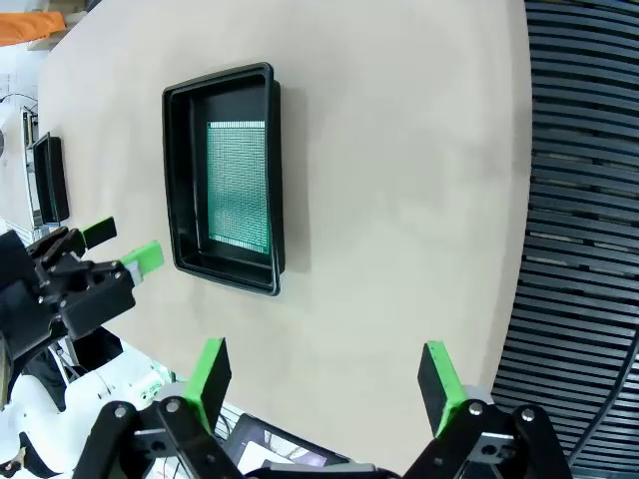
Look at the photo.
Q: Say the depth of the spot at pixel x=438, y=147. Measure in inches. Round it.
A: 9
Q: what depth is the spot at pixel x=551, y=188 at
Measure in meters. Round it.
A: 0.17
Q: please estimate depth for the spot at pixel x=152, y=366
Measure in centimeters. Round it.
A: 80
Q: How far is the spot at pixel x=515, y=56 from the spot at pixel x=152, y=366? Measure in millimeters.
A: 923
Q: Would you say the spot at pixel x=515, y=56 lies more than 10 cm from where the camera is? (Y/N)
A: Y.
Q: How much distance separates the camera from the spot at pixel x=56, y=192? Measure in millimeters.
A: 553
